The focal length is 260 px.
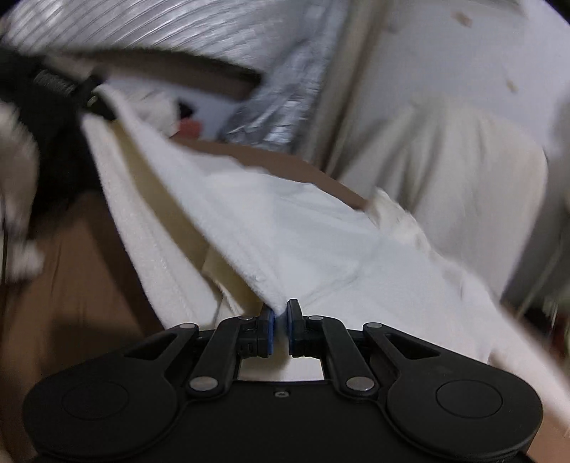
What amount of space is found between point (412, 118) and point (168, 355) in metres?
1.208

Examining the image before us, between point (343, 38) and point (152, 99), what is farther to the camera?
point (343, 38)

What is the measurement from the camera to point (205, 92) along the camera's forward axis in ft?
3.480

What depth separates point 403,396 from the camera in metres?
0.050

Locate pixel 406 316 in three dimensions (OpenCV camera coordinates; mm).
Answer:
(164, 85, 304)

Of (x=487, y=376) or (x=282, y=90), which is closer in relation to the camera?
(x=487, y=376)

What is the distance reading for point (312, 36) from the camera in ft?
3.428

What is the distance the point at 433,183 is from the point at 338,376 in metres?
0.981

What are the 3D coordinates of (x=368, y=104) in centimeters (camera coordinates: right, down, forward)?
(51.4, -82.1, 128.7)

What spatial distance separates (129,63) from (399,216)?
3.783 ft

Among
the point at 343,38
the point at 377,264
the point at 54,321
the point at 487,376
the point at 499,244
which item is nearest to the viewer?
the point at 487,376

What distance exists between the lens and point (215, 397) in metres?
0.054

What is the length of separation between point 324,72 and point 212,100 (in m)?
0.610

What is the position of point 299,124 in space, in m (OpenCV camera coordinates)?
(0.119, -0.666, 1.309)

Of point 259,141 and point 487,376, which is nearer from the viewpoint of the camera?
point 487,376

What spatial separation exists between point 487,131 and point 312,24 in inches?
38.97

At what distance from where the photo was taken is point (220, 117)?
117.9 centimetres

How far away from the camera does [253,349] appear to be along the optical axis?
0.094 meters

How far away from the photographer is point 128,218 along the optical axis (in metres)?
0.140

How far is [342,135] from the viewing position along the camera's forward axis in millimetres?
1371

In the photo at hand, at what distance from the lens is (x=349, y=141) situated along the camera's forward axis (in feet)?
4.475

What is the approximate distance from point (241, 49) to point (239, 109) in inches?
12.79

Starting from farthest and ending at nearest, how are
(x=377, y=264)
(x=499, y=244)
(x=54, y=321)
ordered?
1. (x=499, y=244)
2. (x=377, y=264)
3. (x=54, y=321)
